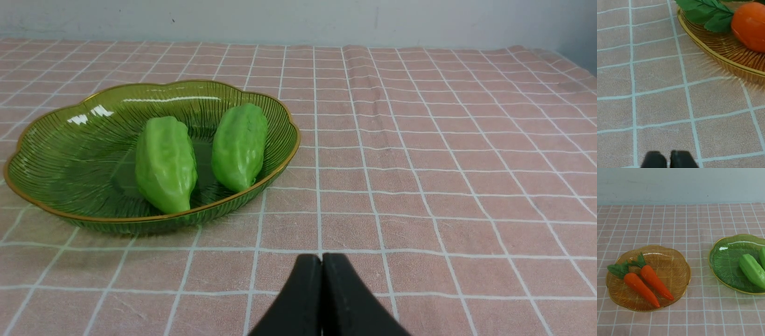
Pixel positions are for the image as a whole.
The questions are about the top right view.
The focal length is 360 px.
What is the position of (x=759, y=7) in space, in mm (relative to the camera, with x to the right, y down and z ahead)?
(69, -68, 325)

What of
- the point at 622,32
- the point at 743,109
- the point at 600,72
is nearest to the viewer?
the point at 743,109

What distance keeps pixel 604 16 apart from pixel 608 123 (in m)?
0.165

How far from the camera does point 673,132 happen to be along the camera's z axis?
0.919ft

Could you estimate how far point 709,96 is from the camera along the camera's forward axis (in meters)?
0.304

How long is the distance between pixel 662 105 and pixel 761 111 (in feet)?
0.262

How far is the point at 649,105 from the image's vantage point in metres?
0.301

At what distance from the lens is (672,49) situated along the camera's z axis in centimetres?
35.1

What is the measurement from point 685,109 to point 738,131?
0.047 metres

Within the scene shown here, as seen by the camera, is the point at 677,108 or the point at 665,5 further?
the point at 665,5

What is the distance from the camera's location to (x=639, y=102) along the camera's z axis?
30.3 centimetres

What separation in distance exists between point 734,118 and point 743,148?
3.0cm

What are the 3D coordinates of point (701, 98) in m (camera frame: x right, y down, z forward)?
(0.017, 0.012, 0.303)

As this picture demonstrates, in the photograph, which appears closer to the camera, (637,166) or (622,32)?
(637,166)

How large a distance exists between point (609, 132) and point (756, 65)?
142 millimetres

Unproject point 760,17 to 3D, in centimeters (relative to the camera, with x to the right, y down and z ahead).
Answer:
(6.9, -5.8, 31.9)

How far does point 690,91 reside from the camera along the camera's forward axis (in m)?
0.310

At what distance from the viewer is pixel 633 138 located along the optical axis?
27.7 cm

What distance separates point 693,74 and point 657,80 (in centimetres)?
3.3

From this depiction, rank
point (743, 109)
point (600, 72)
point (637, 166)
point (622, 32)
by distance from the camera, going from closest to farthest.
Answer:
point (637, 166) < point (743, 109) < point (600, 72) < point (622, 32)

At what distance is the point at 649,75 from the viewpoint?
0.327 metres

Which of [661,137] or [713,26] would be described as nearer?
[661,137]

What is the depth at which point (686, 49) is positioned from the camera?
0.349 meters
